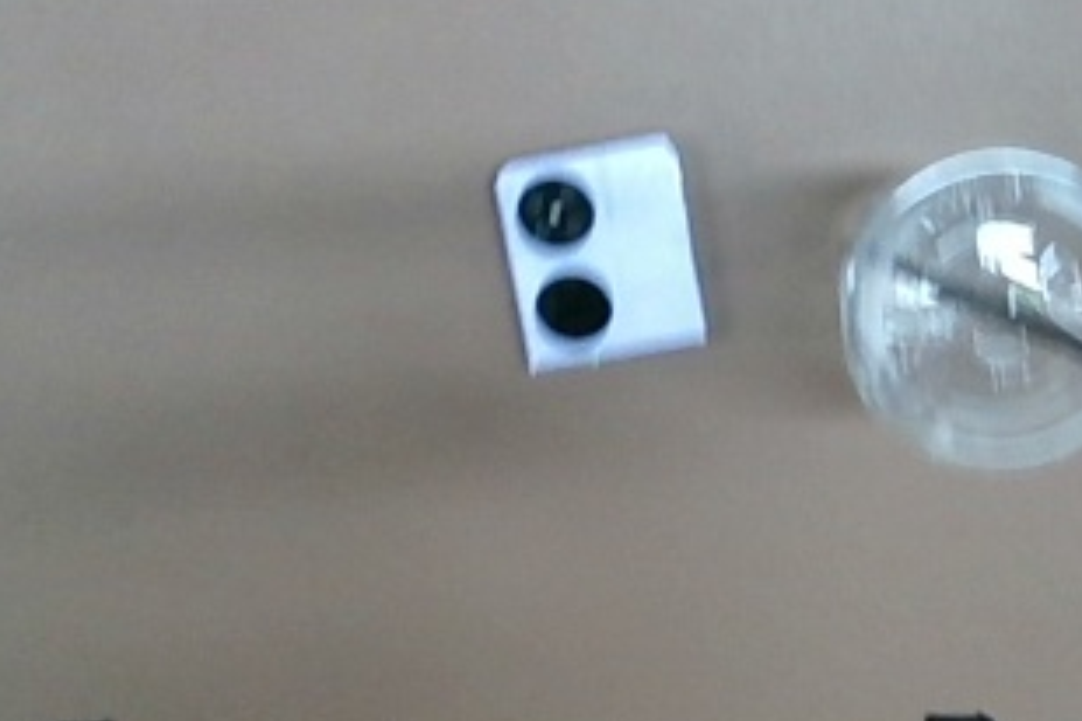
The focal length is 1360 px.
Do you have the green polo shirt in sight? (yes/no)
No.
Compared to 4 centimeters, is the lavender square phone wider? (yes/no)
Yes.
